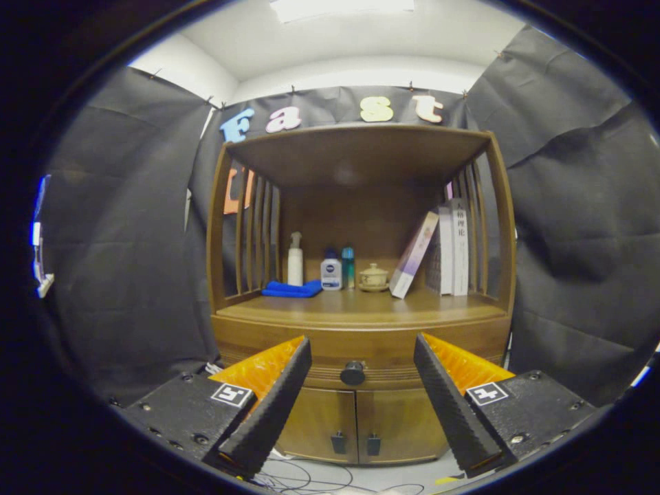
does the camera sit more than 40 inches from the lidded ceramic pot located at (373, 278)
No
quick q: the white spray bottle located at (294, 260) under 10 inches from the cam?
No
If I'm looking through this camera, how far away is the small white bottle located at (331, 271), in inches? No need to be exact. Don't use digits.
Twenty-six inches
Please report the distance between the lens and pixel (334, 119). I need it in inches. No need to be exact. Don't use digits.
Forty-four inches
